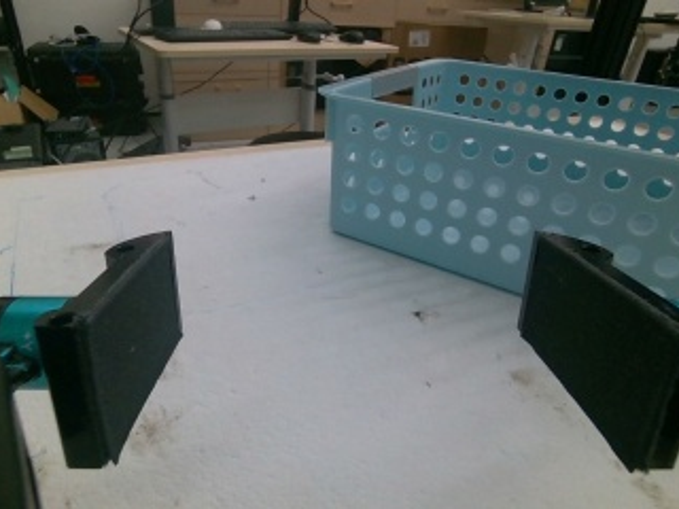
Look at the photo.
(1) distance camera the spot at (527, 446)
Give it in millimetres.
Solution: 163
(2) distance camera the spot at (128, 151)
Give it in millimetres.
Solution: 2125
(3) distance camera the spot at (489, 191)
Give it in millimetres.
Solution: 226
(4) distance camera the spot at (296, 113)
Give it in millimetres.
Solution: 1968
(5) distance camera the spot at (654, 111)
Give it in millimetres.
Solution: 311
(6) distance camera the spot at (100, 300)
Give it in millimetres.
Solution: 67
